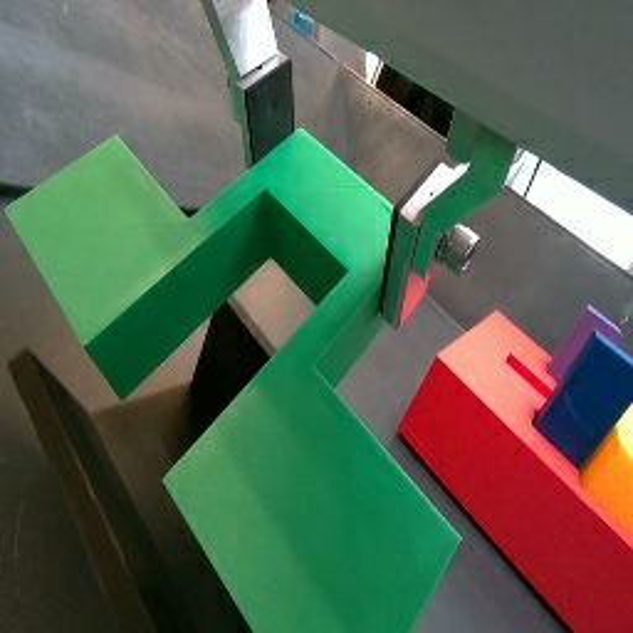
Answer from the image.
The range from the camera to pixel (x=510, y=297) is 19.5 inches.
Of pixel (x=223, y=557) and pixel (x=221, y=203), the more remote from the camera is pixel (x=221, y=203).
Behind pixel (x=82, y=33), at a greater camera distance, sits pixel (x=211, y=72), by 4.0 inches.
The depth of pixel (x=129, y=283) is 5.0 inches.
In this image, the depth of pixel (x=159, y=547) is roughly 5.2 inches.
